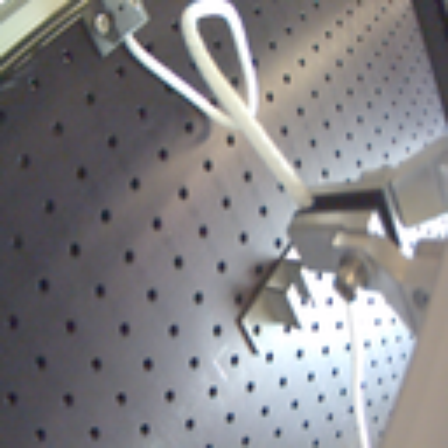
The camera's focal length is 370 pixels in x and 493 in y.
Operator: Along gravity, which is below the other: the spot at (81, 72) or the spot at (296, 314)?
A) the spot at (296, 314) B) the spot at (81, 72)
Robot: B
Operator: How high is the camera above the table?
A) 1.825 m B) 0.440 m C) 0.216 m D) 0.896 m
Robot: C
